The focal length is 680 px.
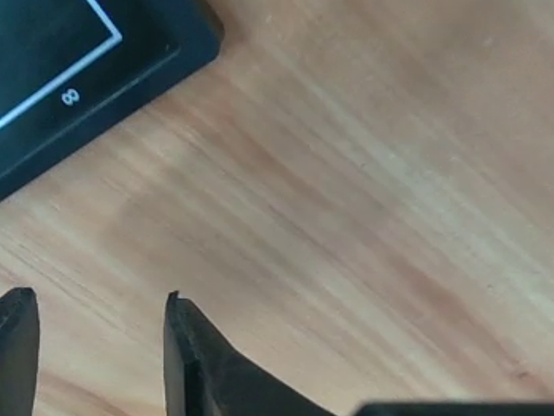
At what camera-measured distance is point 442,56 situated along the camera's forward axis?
15.4 cm

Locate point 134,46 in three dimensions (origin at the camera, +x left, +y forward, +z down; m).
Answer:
(0.029, 0.138, -0.033)

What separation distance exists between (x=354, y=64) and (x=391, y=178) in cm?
2.9

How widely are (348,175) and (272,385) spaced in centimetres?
8.2

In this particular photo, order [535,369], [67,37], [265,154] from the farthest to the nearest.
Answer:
1. [535,369]
2. [265,154]
3. [67,37]

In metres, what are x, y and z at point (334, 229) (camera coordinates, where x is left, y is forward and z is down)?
(-0.013, 0.174, 0.005)

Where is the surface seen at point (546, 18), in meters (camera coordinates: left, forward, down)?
(-0.052, 0.151, -0.038)

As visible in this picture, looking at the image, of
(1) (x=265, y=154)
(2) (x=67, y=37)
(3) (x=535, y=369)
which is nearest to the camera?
(2) (x=67, y=37)

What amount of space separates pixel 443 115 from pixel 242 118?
4.4cm

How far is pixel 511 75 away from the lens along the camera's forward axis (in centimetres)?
15.7

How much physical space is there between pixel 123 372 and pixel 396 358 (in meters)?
0.08

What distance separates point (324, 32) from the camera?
0.15 metres

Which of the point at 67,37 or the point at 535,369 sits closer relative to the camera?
the point at 67,37

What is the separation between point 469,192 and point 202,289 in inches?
2.70

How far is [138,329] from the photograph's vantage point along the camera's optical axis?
18.8 centimetres

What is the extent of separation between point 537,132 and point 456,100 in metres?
0.02

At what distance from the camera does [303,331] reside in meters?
0.19

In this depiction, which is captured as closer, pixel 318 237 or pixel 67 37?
pixel 67 37

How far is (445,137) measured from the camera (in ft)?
0.54

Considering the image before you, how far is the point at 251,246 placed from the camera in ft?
0.57

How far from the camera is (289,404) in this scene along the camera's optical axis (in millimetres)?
86

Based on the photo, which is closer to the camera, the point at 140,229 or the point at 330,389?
the point at 140,229

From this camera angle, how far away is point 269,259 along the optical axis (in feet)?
0.58
